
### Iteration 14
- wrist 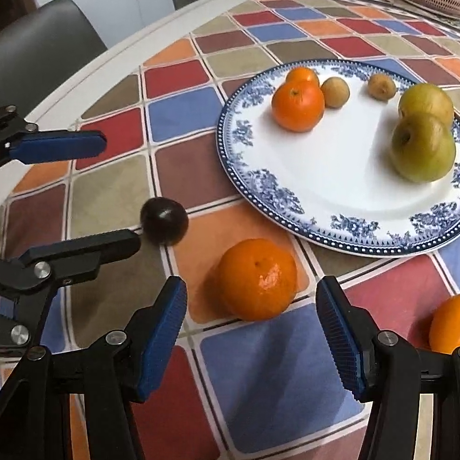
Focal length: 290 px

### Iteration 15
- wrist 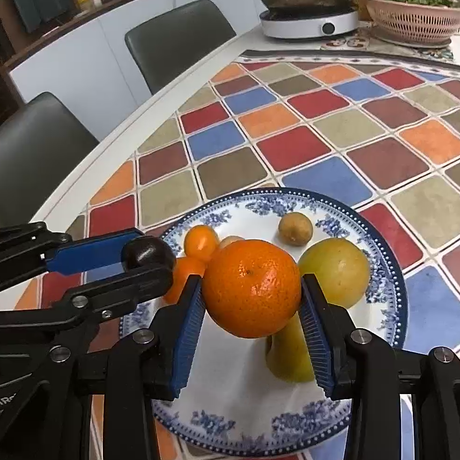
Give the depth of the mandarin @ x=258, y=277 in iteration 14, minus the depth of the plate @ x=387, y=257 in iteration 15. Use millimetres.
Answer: -67 millimetres
